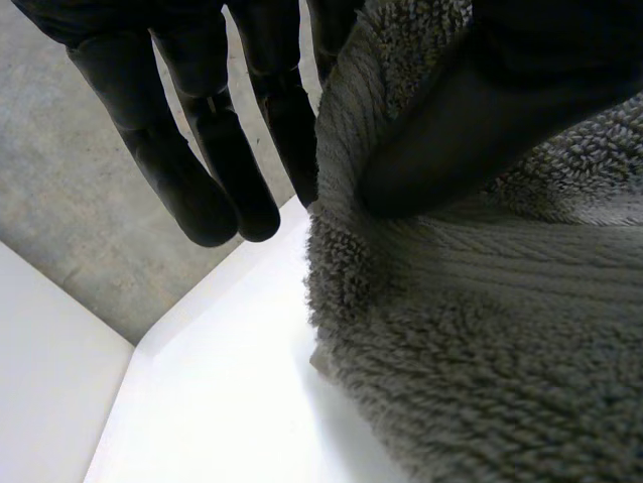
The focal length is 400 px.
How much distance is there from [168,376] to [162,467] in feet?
0.440

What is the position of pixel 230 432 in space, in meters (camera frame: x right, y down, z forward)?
(-0.060, 0.126, 0.258)

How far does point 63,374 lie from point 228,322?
8.10 inches

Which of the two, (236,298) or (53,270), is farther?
(53,270)

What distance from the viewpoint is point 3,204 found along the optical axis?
0.535m

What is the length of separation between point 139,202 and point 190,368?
301 millimetres

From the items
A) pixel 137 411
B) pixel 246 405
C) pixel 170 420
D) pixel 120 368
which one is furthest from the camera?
pixel 120 368

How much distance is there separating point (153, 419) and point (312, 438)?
216 millimetres

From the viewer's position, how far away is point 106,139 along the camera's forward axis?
55.0 centimetres

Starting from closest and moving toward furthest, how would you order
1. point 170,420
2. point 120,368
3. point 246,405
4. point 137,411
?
1. point 246,405
2. point 170,420
3. point 137,411
4. point 120,368

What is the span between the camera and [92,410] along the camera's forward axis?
43.1cm

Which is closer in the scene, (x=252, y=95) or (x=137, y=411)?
(x=137, y=411)

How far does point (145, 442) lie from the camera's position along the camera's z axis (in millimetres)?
330

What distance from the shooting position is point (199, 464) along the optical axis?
0.835 ft

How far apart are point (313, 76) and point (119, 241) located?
1.254 ft

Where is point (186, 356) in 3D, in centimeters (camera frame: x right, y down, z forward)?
(-14.2, 12.1, 41.6)

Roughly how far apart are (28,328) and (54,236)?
0.160 metres

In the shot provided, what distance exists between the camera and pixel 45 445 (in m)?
0.356

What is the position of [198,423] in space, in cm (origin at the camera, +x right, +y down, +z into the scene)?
(-9.3, 13.7, 29.5)

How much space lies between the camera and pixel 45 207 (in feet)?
1.800

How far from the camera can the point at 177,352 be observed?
0.444 metres

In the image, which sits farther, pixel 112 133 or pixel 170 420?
pixel 112 133

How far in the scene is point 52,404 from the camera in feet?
1.298
